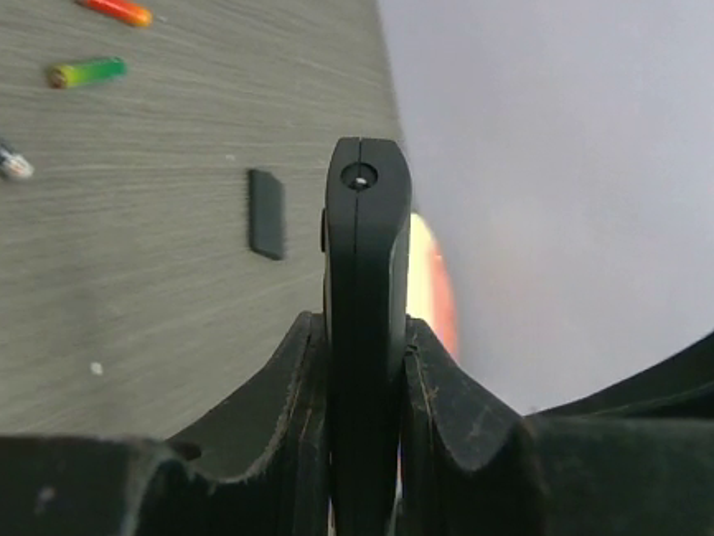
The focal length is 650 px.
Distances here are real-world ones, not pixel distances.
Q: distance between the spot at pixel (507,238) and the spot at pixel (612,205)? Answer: 0.124 m
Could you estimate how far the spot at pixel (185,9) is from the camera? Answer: 0.393 m
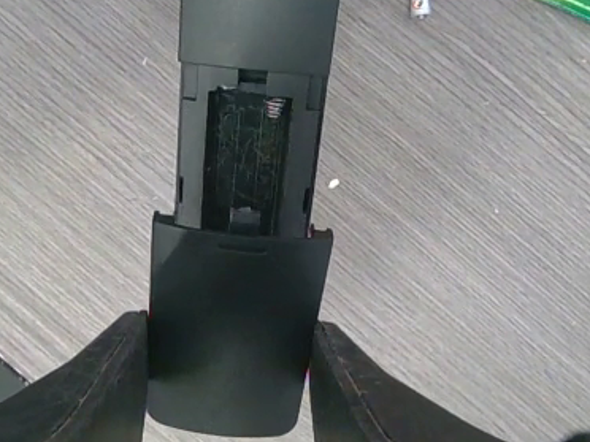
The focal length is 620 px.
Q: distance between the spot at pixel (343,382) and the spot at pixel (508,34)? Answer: 0.260 m
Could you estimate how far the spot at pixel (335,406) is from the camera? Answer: 0.099 m
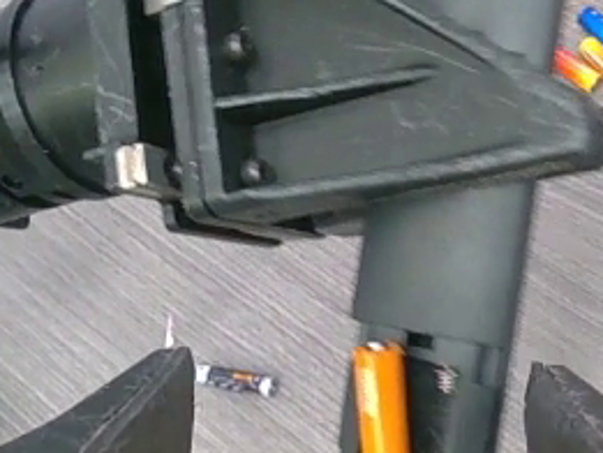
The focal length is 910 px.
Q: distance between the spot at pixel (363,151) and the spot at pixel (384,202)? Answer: 0.014 m
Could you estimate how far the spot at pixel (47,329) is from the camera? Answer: 0.482 m
